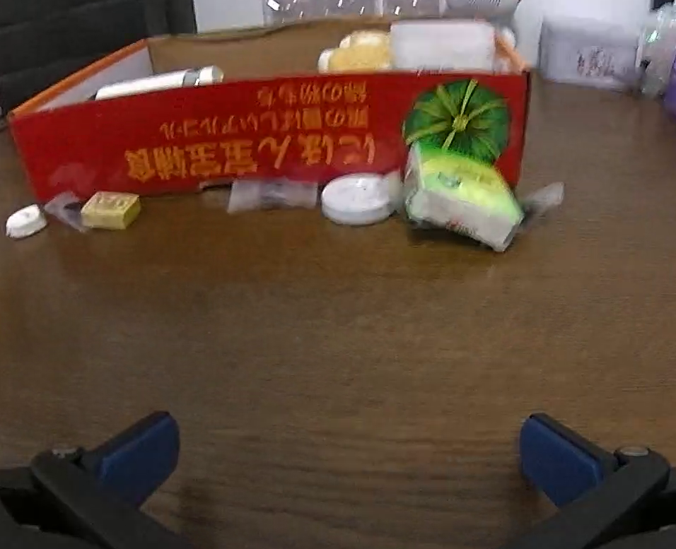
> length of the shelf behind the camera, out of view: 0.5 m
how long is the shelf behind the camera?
the shelf behind the camera is 0.5 m long.
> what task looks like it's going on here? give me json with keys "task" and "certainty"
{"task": "possibly picking up small items from the table and putting them in the box", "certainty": "low"}
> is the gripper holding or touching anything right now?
no, its jaws are wide open with nothing between them.
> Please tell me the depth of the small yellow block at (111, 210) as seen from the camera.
28.5cm
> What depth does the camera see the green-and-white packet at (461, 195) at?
22.6cm
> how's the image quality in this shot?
it's a bit soft and blurry, so the finer details and small print are hard to make out.
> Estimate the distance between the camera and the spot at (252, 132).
28.5cm
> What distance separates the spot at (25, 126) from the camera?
28.9cm
